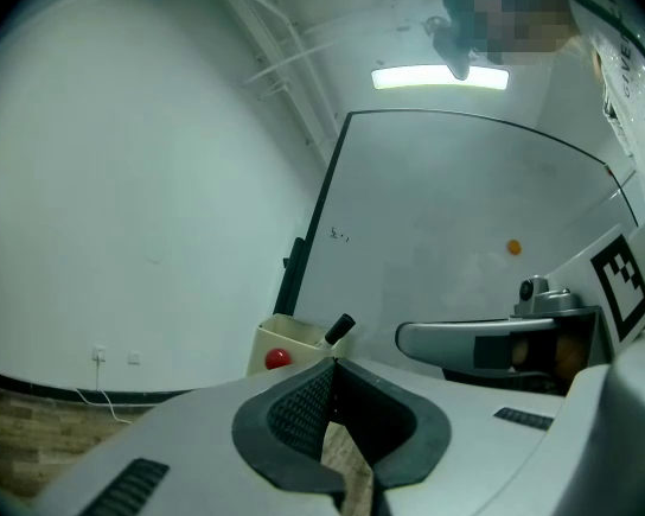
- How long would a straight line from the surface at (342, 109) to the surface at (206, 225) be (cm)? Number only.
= 229.3
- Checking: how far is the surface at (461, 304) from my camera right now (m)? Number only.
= 0.255
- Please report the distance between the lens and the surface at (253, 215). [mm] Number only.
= 1782
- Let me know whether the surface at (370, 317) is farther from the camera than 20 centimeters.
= Yes.
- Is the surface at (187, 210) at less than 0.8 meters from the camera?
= No.
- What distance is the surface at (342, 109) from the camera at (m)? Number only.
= 2.121
